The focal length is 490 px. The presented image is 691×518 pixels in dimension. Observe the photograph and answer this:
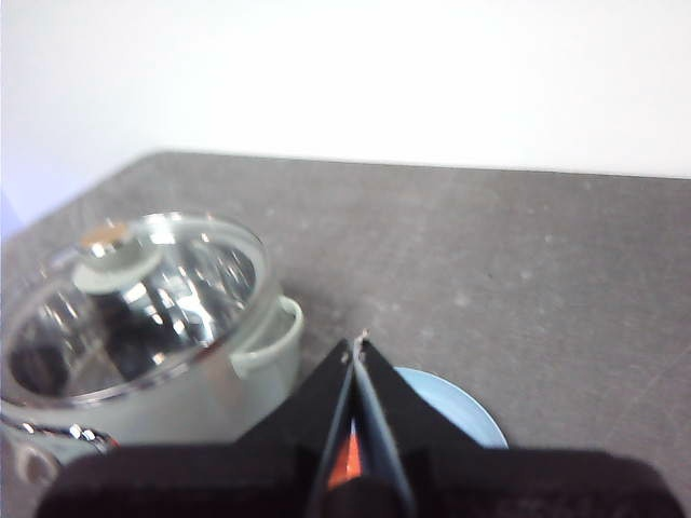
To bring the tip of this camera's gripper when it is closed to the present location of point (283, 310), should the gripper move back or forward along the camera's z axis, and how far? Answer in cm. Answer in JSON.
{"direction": "forward", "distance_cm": 27.1}

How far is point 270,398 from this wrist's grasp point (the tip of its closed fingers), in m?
0.295

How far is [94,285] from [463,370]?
331 millimetres

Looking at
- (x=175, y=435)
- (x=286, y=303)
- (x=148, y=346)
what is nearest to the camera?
(x=175, y=435)

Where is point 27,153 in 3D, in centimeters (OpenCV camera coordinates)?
(-83.6, -26.7, 125.0)

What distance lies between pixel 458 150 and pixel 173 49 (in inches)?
22.03

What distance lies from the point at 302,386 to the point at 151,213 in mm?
810

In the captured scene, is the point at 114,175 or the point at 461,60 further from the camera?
the point at 114,175

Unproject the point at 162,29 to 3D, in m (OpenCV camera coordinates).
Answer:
(-0.351, -0.418, 0.895)

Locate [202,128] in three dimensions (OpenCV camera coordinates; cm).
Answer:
(-31.0, -26.4, 99.8)

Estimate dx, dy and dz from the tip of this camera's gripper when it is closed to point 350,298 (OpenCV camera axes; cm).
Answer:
(-0.5, 2.3, 44.7)

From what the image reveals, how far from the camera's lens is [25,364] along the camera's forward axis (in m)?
0.385

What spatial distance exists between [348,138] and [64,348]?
598 mm

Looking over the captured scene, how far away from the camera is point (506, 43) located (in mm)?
696

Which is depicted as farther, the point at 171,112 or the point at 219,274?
the point at 171,112

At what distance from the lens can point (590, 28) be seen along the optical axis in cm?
64.5

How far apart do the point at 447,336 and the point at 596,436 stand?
0.532 feet

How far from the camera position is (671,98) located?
2.156 feet

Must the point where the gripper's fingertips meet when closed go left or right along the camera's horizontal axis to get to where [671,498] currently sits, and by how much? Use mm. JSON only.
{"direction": "right", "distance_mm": 36}

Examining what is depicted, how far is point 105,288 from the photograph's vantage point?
0.370m

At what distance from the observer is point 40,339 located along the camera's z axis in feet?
1.342

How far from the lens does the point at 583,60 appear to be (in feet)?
2.202

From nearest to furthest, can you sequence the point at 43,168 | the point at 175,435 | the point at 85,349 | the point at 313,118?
the point at 175,435 < the point at 85,349 < the point at 313,118 < the point at 43,168

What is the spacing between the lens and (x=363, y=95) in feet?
2.708

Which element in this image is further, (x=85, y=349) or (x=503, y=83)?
(x=503, y=83)

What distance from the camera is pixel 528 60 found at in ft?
2.291

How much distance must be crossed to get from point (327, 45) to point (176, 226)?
46.2 cm
